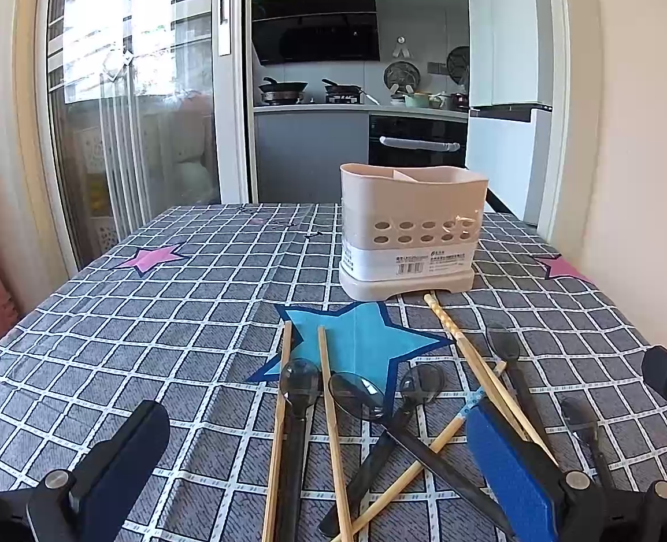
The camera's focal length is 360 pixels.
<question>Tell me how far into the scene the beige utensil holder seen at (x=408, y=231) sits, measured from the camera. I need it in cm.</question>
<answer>Approximately 35 cm</answer>
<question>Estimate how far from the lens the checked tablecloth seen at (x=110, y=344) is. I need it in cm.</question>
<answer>Approximately 29 cm</answer>
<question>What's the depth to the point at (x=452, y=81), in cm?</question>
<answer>Approximately 218 cm</answer>
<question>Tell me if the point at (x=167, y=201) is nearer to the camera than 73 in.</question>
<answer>Yes</answer>
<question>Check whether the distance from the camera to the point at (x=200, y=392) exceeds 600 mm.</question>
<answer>No</answer>
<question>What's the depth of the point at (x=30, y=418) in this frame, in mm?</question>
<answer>Approximately 194 mm</answer>
